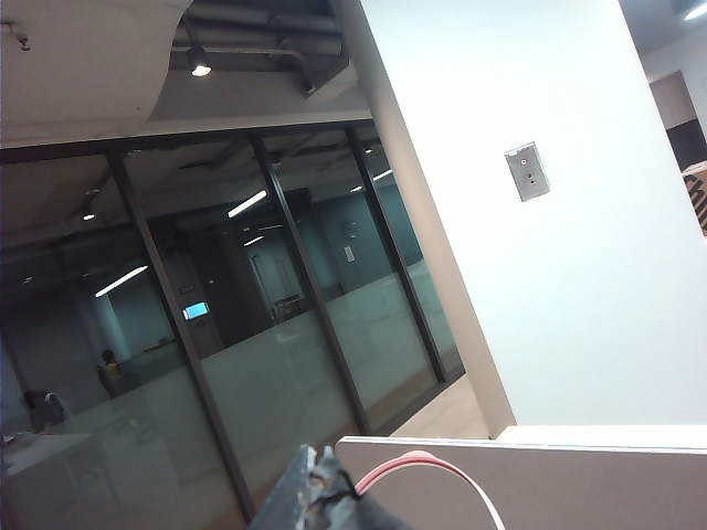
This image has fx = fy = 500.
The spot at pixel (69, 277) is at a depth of 9.9 ft.
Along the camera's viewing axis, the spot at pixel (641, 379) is 6.9 ft out.
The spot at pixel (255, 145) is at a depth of 12.7 ft.
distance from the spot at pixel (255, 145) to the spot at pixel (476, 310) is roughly 8.0 ft
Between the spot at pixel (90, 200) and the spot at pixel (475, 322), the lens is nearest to the spot at pixel (475, 322).
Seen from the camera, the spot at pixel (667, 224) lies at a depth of 6.9 ft.
